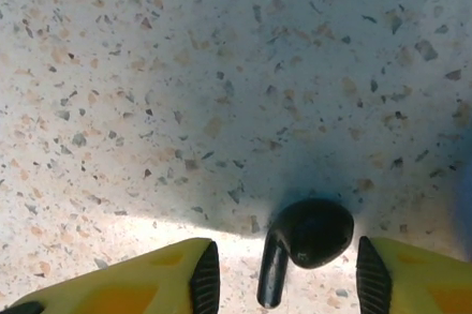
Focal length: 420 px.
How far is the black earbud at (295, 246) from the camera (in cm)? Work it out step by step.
Real span ≈ 1.4 cm
Opposite edges: (273, 219), (313, 268)
Apparent span = √((313 - 273)² + (268 - 219)²) = 63 px
Distance from the camera = focal length · real span / apparent span = 420 · 1.4 / 63 = 9.3 cm
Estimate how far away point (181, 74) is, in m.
0.095
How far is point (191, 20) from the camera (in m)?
0.091
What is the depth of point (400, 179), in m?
0.093
